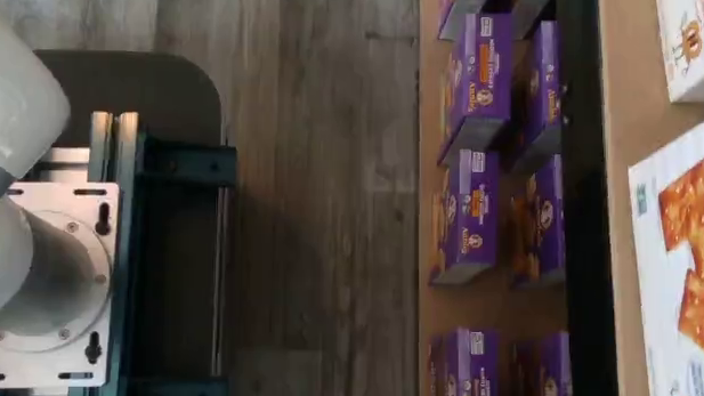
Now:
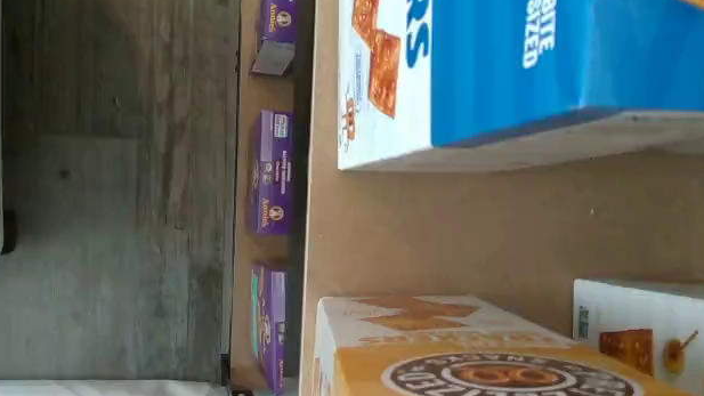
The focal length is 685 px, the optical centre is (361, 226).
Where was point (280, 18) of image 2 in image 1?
[471, 241]
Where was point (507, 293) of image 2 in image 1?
out of view
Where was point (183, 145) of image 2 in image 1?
[363, 353]
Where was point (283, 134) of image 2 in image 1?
[480, 351]
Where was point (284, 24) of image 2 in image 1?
[476, 245]
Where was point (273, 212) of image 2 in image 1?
out of view
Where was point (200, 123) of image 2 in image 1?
[379, 331]
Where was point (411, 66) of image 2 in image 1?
out of view
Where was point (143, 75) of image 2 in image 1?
[327, 289]
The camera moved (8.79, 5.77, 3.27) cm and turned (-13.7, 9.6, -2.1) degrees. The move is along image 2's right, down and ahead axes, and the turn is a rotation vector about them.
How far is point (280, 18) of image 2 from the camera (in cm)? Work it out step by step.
Match in image 1: (471, 241)
Lens distortion: small
Without the rotation = (471, 241) rotated by (13.7, -9.6, 2.1) degrees = (358, 77)
Disparity in x = 358 - 280 = 78 px
Pixels from centre = 358 - 361 = -3 px
Depth = (focal length * move right - pixels from centre * move ahead) / disparity = (685 * 8.79 - (-3) * 3.27) / 78 = (6021.15 - (-9.81)) / 78 = 6030.96 / 78 = 77.3 cm
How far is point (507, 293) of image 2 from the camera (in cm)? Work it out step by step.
Match in image 1: out of view, so can't triangulate
Depth by eye: about 34.2 cm
